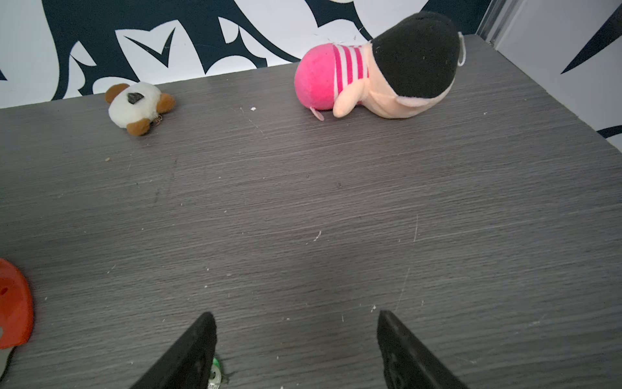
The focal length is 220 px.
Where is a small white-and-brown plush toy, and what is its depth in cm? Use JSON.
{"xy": [134, 108], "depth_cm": 30.2}
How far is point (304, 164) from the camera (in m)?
0.262
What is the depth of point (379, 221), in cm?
21.5
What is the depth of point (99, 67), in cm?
39.5
